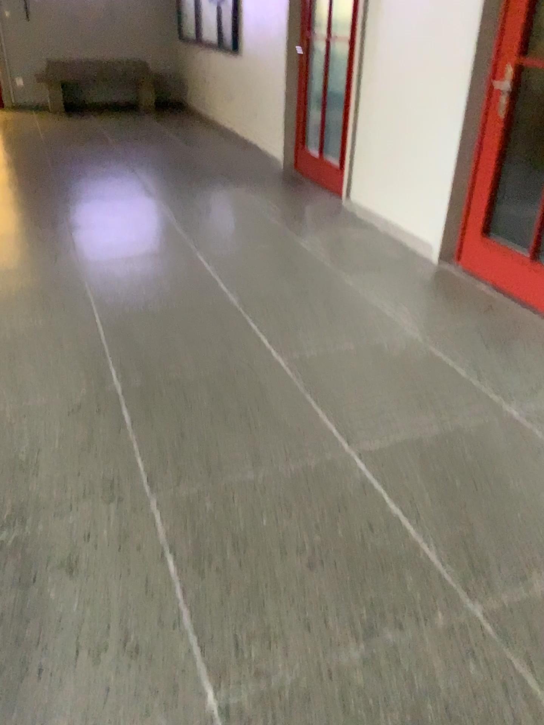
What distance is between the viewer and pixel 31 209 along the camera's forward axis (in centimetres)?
433

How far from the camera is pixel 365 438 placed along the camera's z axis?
2111 mm

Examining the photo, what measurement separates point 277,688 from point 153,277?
2.38 meters

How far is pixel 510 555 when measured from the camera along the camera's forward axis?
1671mm

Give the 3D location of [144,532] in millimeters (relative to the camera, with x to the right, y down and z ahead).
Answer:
(-361, 509, 1718)

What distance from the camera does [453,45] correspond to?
3.21 m

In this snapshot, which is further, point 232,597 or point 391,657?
point 232,597

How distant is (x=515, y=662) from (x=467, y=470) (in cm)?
68

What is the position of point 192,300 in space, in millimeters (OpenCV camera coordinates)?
(-399, -278, 3062)

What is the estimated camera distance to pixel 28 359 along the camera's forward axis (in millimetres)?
2531

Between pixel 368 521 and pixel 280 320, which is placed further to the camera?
pixel 280 320

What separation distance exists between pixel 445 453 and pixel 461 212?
186cm

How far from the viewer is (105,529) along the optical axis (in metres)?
1.73

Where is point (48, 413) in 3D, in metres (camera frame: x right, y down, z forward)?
(-0.82, 0.22, 2.20)

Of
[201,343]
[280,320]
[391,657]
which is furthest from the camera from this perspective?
[280,320]

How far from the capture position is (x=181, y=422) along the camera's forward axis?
2.17m

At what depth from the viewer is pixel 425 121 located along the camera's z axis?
3547mm

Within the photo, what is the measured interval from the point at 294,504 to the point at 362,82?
11.0 ft

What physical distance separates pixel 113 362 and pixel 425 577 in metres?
1.52

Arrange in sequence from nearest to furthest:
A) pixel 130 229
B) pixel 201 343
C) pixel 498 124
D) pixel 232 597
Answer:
pixel 232 597 < pixel 201 343 < pixel 498 124 < pixel 130 229

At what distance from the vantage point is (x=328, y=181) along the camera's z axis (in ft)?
16.1

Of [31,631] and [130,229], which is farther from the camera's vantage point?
[130,229]

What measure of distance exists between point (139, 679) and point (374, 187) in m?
3.54
